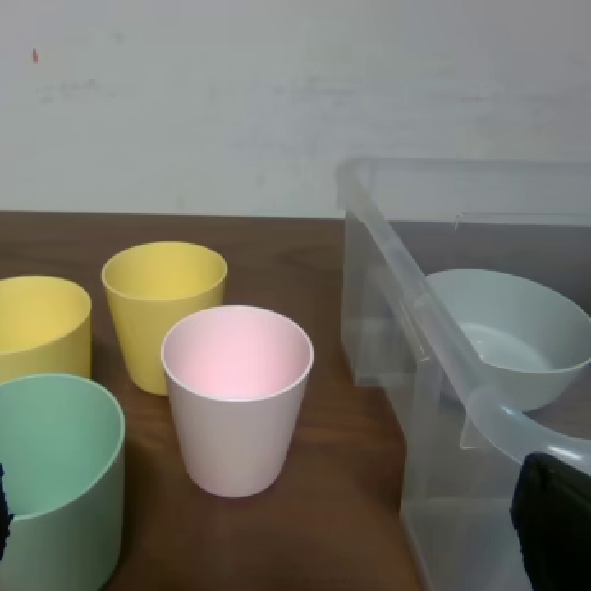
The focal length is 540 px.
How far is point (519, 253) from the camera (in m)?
0.397
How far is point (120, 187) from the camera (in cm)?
58.3
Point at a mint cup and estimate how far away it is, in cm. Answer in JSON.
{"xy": [43, 426], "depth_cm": 25.3}
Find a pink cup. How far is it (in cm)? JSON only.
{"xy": [237, 347], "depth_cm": 30.4}
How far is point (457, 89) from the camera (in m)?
0.527
